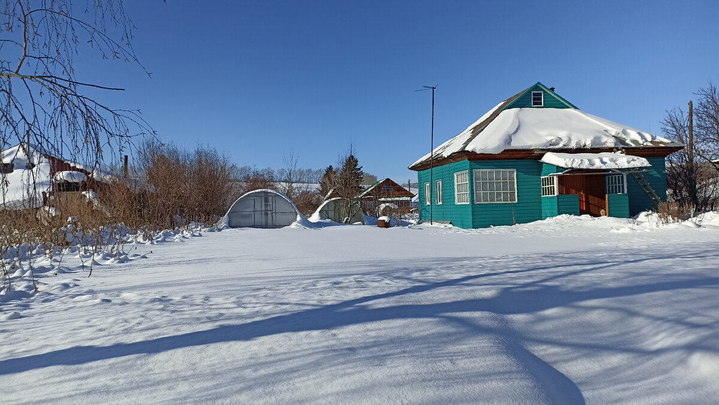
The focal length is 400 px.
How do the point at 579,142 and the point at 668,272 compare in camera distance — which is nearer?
the point at 668,272

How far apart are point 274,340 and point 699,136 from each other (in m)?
26.0

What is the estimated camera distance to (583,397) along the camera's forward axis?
198 cm

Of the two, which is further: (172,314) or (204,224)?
(204,224)

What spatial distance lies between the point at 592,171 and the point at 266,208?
44.6 ft

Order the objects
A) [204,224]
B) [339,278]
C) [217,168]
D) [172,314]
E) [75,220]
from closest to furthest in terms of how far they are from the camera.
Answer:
[172,314] → [339,278] → [75,220] → [204,224] → [217,168]

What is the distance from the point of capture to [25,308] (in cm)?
363

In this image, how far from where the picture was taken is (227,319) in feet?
9.75

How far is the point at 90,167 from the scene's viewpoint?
2961 millimetres

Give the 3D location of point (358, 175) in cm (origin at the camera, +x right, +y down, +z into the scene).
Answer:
(-6, -164, 2433)

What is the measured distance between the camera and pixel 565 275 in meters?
4.32

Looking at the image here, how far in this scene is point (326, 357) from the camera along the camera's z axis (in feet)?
7.56

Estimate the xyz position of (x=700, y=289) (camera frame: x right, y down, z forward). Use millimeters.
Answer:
(3089, 785, 3584)

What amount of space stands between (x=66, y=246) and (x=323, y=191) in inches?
912

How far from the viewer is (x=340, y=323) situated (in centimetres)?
283

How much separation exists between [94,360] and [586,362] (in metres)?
2.93

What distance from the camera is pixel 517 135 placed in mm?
14648

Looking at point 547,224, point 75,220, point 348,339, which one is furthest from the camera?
point 547,224

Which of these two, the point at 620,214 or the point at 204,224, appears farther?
the point at 204,224

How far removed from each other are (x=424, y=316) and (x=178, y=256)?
563 cm

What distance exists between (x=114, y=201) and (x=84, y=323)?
26.8 feet

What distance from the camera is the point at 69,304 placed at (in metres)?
3.65

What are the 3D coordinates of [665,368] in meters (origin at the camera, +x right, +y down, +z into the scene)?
(1.75, 0.95, 2.26)
